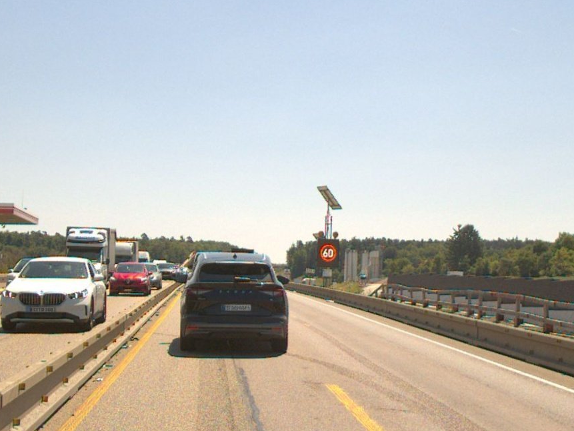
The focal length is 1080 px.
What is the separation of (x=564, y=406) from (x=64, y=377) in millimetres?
5492

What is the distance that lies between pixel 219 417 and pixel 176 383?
2.69 m

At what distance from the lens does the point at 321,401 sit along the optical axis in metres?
11.9

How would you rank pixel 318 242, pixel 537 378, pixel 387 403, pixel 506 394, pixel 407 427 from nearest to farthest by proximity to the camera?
pixel 407 427, pixel 387 403, pixel 506 394, pixel 537 378, pixel 318 242

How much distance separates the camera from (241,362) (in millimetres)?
16234

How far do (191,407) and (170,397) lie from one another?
36.4 inches

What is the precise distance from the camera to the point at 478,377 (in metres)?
14.7

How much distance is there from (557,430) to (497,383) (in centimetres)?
417

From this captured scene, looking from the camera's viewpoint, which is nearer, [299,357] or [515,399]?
[515,399]

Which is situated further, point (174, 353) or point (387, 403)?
point (174, 353)

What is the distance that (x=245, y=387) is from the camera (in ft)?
42.5

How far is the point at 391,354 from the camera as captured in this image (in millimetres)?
18203

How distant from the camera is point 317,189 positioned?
67.3m

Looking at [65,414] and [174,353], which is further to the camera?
[174,353]

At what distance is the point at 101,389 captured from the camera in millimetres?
12659

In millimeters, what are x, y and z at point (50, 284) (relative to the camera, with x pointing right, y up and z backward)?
(-5081, -1410, -22914)

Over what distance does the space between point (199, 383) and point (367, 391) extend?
2.08m

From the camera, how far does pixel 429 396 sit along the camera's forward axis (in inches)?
491

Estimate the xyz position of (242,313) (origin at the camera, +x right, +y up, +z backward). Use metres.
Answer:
(-0.70, -1.45, -16.81)

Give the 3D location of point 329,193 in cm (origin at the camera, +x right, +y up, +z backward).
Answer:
(264, 129, -6680)

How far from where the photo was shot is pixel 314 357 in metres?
17.2

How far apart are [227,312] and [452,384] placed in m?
4.35

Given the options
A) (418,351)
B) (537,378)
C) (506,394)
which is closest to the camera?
(506,394)
